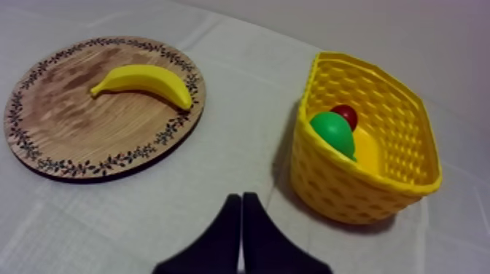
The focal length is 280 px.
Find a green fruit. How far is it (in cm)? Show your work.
Pixel: (333, 131)
Edge pixels: (317, 113), (355, 148)
Span in the image = sqrt((355 - 317)**2 + (148 - 113)**2) = 52 px
Physical span ~ 6.7 cm
Depth = focal length * physical span / span in the image = 280 * 6.7 / 52 = 36.1 cm
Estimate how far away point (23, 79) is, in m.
0.327
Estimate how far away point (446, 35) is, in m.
0.487
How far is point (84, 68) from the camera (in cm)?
38.0
